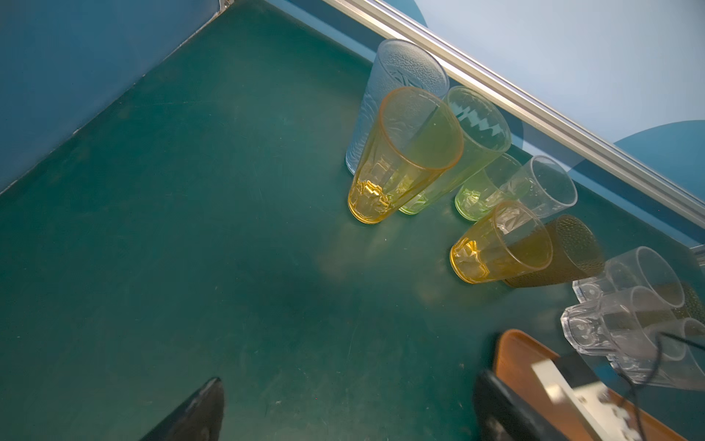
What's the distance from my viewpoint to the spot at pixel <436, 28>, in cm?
42.3

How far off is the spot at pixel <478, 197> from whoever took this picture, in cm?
34.9

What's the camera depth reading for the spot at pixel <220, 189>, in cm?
28.3

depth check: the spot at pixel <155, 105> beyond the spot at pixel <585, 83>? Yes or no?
no

